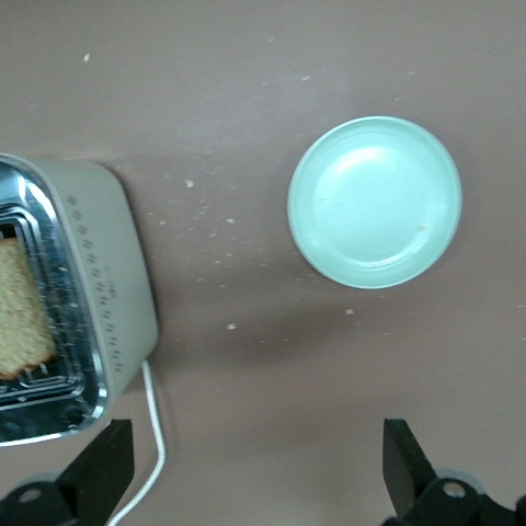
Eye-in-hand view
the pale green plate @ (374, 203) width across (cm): 20.4
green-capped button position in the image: no green-capped button in this image
